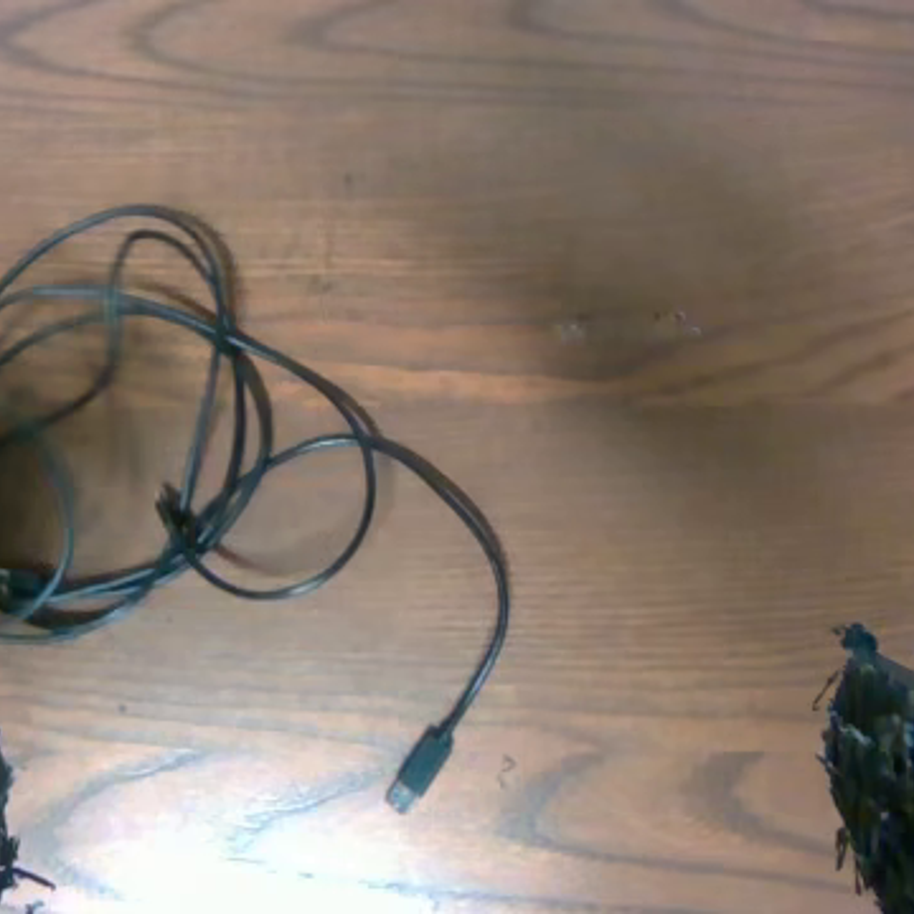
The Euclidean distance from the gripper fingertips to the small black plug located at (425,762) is 32.6 cm.
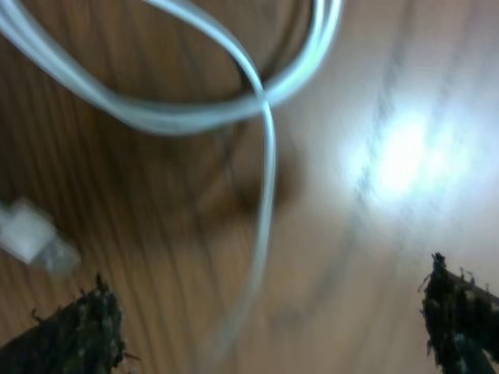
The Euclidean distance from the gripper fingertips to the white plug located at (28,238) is 9.1 cm.
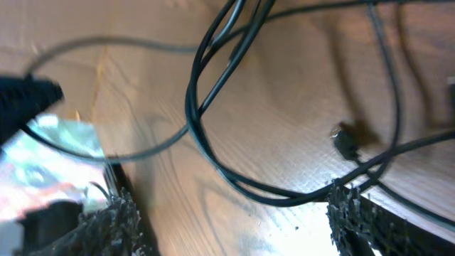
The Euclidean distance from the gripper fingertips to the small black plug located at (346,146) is 11.7 cm.
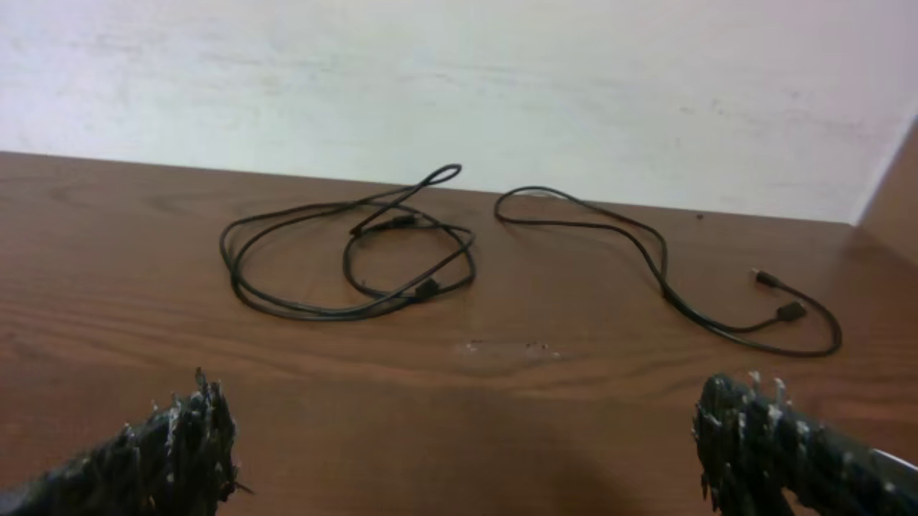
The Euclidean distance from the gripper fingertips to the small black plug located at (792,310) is 42.8 cm.
